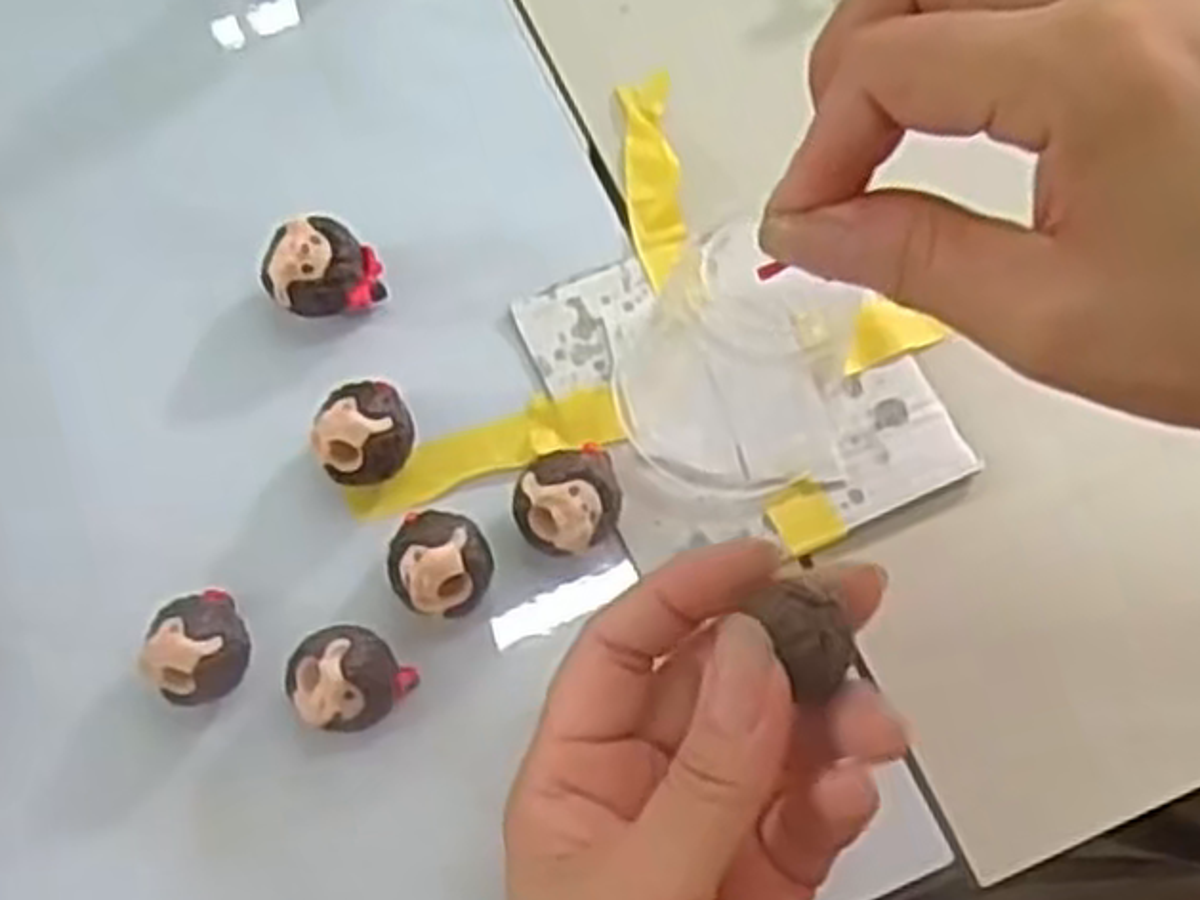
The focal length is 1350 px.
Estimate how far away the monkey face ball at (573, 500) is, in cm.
33.0
